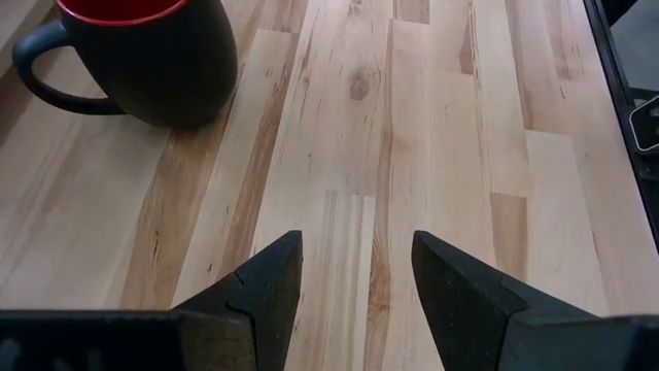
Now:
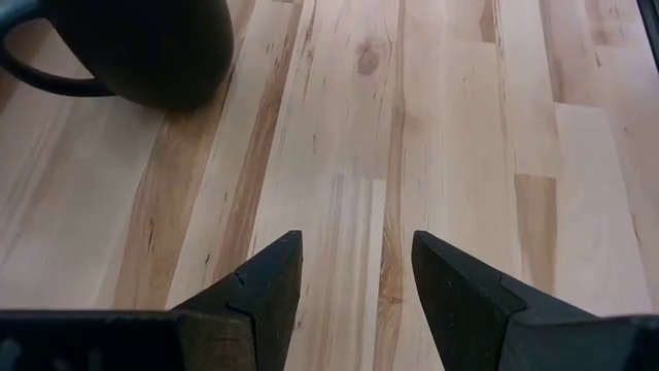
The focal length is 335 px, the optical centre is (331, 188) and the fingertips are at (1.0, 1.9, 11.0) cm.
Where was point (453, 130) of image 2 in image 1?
[436, 152]
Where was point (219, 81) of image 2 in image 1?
[222, 104]
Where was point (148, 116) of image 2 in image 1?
[155, 135]
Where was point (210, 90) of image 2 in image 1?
[213, 111]
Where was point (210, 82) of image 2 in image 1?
[213, 102]
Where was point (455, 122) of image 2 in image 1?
[438, 145]
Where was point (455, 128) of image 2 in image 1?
[438, 150]
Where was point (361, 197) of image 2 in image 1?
[353, 212]
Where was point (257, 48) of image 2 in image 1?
[258, 74]
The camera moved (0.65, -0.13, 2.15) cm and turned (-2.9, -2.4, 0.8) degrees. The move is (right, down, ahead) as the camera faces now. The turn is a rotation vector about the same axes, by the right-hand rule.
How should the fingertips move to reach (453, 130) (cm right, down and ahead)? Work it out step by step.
Same point in image 1: (436, 152)
Lens distortion: small
Corrected for the turn = (436, 152) rotated by (2.9, 2.4, -0.8) degrees = (452, 133)
Shift in y = 133 − 130 = 3 px, too small to triangulate
Estimated depth ≈ 26.1 cm
Right of the camera = (x − centre x) × depth / focal length = (453 − 331) × 26.1 / 335 = 9.5 cm
Down from the camera = (y − centre y) × depth / focal length = (130 − 188) × 26.1 / 335 = -4.5 cm
Offset = (right, down, depth) − fingertips = (9.5, -4.5, 26.1) − (1.0, 1.9, 11.0) = (8.5, -6.4, 15.1) cm
Would closing now pinch that exact spot? no
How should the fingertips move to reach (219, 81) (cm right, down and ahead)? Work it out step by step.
Same point in image 1: (222, 104)
Lens distortion: small
Corrected for the turn = (222, 104) rotated by (2.9, 2.4, -0.8) degrees = (235, 88)
Shift in x = 235 − 219 = 16 px
Pixels from centre = 235 − 331 = -96 px
Depth = (focal length × move right − pixels from centre × move ahead) / shift = (335 × 0.65 − (-96) × 2.15) / 16 = (217.75 − (-206.4)) / 16 = 424.15 / 16 = 26.5 cm
Right of the camera = (x − centre x) × depth / focal length = (219 − 331) × 26.5 / 335 = -8.9 cm
Down from the camera = (y − centre y) × depth / focal length = (81 − 188) × 26.5 / 335 = -8.5 cm
Offset = (right, down, depth) − fingertips = (-8.9, -8.5, 26.5) − (1.0, 1.9, 11.0) = (-9.9, -10.4, 15.5) cm
Would closing now pinch that exact spot? no
